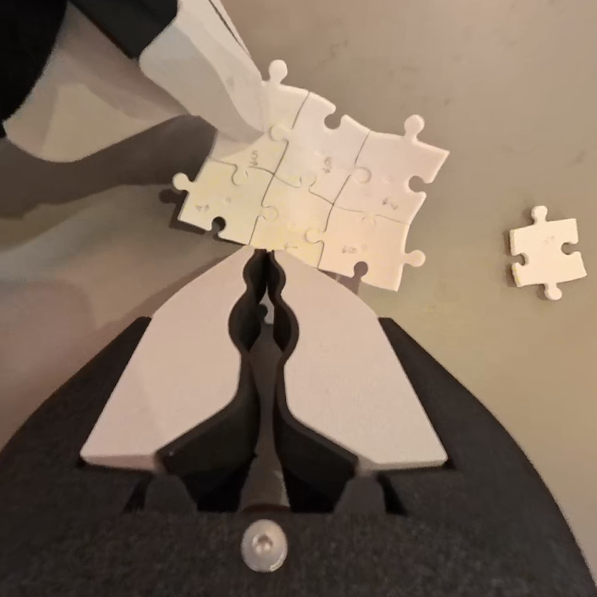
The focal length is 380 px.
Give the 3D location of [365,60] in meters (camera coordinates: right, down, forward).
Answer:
(0.027, -0.102, 0.159)

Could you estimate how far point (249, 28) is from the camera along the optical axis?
5.93 inches

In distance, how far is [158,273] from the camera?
13.9cm

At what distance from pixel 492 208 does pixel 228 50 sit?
126 millimetres

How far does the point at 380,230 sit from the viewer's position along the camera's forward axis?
0.137m

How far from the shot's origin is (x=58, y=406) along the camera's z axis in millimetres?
68

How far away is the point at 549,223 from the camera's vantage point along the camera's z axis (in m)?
0.165

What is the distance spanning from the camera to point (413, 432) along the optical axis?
0.071m

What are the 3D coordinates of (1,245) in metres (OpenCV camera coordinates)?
(-0.111, -0.020, 0.129)

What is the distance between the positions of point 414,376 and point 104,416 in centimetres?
6.2

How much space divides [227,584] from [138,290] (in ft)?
0.368

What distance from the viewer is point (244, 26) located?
0.150 meters

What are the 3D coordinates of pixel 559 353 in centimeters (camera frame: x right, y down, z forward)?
(10.6, 2.1, 16.5)

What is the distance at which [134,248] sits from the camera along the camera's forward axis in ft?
0.453

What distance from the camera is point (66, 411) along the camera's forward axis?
68 millimetres
